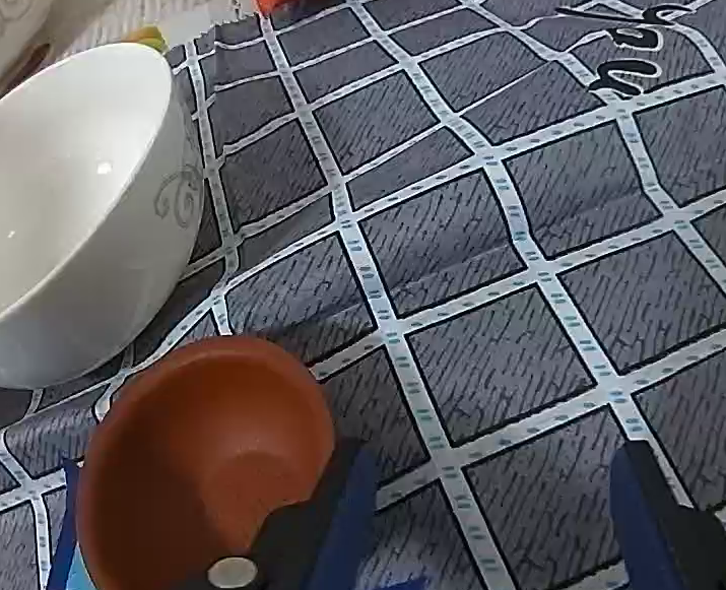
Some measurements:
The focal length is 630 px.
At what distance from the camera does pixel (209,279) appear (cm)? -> 19.7 cm
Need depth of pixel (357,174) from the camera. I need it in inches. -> 8.1 in
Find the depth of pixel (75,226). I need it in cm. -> 21.2 cm
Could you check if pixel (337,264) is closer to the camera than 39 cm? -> Yes
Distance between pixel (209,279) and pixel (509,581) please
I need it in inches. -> 5.0 in
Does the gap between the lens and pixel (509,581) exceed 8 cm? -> Yes
